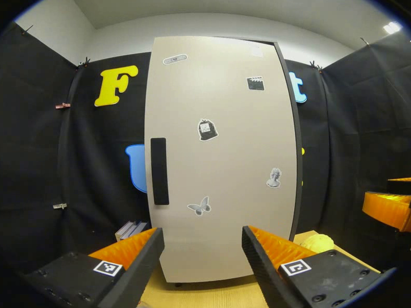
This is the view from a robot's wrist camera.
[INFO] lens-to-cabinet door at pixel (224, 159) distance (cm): 37.8
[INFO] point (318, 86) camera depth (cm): 107.8
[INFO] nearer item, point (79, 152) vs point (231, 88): point (231, 88)
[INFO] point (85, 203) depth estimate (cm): 81.1
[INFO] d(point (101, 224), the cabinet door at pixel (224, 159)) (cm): 98.5
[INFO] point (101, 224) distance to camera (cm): 83.2
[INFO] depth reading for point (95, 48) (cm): 87.3
